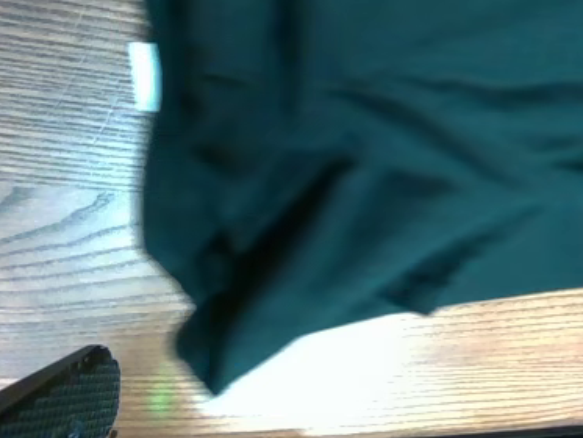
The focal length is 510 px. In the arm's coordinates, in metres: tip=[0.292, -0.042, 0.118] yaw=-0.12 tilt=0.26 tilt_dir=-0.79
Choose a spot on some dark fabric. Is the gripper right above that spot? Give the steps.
Dark fabric: pixel (504, 102)
Where the gripper would land: (294, 95)
Gap right in the image: about 0.090 m
Gap up in the image: about -0.010 m
Image right, in the arm's axes = (cos(yaw), sin(yaw)) = (cos(-0.12), sin(-0.12)) = (0.993, -0.120)
Image up, in the arm's axes = (-sin(yaw), cos(yaw)) = (0.120, 0.993)
Move = gap right * image right + gap up * image up = 0.090 * (0.993, -0.120) + (-0.010) * (0.120, 0.993) = (0.088, -0.021) m
Goal = tip + move = (0.292, -0.042) + (0.088, -0.021) = (0.380, -0.063) m
Distance to move = sqrt(0.088^2 + (-0.021)^2) = 0.090 m
Lined up (within 0.02 m)? 0.090 >= 0.02, so no
